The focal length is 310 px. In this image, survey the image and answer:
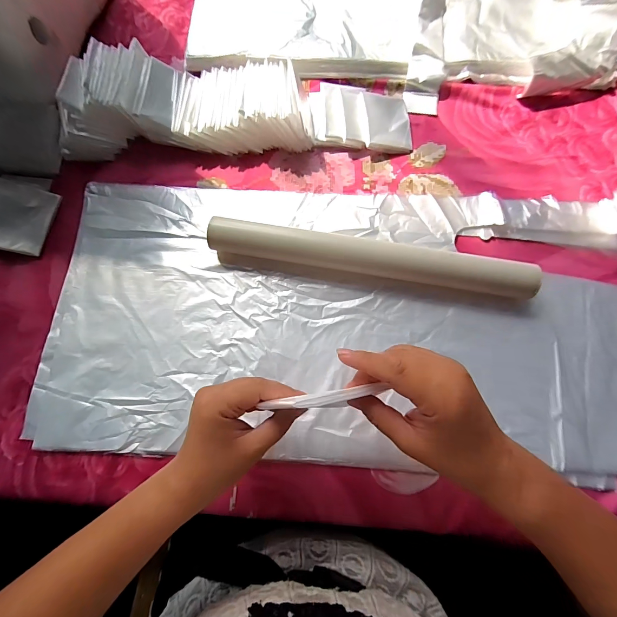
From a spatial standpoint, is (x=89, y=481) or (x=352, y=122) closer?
(x=89, y=481)

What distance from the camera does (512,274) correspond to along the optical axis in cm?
33.3

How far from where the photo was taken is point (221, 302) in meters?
0.364

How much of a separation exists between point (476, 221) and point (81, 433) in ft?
1.655

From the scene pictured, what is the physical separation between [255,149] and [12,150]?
301 millimetres

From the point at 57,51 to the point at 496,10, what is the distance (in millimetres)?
605

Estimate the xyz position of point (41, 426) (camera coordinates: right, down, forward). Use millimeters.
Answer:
(-280, 124, 329)

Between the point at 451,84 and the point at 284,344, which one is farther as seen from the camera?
the point at 451,84

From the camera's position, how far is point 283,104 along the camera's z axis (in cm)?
37.0

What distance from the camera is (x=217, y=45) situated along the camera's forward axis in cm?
43.9

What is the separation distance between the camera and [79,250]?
0.381 metres

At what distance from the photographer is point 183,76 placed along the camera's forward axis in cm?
40.0

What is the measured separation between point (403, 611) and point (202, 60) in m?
0.661

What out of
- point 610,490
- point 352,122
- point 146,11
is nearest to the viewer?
point 610,490

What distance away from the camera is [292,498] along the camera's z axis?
1.022 ft

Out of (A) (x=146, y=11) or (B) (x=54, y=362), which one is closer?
(B) (x=54, y=362)

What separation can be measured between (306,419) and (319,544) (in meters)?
0.137

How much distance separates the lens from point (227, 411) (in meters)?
0.231

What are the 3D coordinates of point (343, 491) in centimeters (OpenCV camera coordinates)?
(3.6, 18.4, 31.4)

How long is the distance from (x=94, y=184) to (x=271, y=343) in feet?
1.002

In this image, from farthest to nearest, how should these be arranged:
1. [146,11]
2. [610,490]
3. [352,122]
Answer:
[146,11] → [352,122] → [610,490]

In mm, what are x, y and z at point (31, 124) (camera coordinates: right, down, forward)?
(-344, -228, 389)

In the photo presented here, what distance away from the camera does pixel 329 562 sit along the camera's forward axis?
1.075ft
